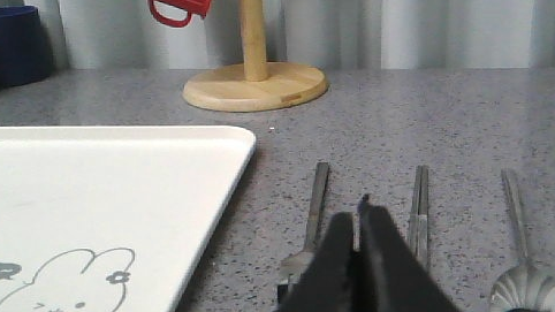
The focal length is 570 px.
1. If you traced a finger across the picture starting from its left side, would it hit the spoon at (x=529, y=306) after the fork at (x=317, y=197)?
yes
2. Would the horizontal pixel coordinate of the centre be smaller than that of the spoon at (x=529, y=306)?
yes
